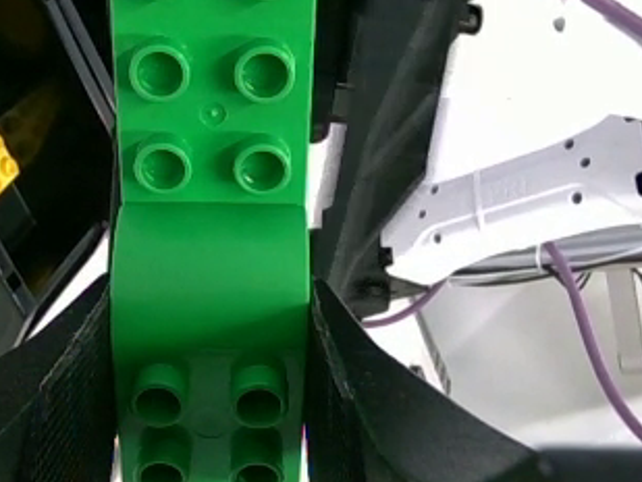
distance camera to pixel <21, 435>: 8.4 centimetres
pixel <273, 341> z distance from camera: 12.8 centimetres
sensor-to-pixel <325, 339> distance: 11.4 centimetres
